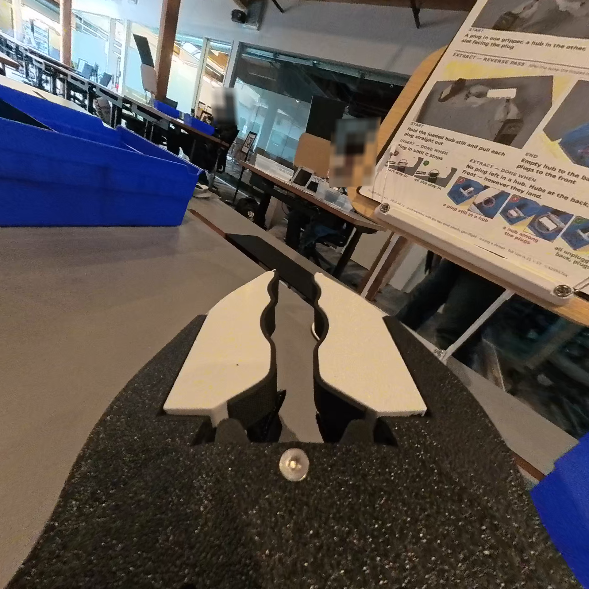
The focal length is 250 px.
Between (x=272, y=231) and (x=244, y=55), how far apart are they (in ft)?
12.800

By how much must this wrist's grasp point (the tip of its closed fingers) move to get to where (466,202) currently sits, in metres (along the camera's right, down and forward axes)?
(0.198, -0.096, 0.141)

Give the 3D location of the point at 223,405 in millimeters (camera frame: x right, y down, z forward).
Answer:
(-18, 28, 63)

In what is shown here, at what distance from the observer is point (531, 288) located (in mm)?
246

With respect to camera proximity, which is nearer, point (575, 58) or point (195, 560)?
point (195, 560)

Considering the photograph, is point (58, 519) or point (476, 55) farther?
point (476, 55)

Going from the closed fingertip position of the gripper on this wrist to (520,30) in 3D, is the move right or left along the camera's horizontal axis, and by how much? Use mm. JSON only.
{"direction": "right", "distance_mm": 255}

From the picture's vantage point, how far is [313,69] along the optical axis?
3.984 metres

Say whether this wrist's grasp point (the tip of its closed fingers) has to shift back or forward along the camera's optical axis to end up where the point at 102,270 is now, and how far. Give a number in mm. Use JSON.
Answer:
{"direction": "forward", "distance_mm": 110}

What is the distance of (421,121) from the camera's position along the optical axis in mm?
313

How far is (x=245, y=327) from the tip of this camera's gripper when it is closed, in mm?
61

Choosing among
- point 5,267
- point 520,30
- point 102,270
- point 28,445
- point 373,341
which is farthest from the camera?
point 520,30

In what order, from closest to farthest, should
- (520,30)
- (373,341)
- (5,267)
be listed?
(373,341)
(5,267)
(520,30)

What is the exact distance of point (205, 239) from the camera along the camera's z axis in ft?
1.417

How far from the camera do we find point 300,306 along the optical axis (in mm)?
361

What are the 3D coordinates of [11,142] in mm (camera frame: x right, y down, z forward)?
(-245, -132, 214)

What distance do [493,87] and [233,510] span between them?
43.7cm

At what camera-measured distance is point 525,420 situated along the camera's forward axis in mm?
340

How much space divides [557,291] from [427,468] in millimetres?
292

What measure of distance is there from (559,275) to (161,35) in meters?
5.860

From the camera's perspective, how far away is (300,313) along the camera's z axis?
343mm

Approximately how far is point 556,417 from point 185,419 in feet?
10.139

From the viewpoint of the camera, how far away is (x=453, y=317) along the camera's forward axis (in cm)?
130.3

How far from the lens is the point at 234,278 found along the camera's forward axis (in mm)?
354

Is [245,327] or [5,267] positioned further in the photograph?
[5,267]

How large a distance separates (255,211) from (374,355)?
2.720 m

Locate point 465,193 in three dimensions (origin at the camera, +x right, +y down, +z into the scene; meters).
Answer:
(0.197, -0.117, 0.285)
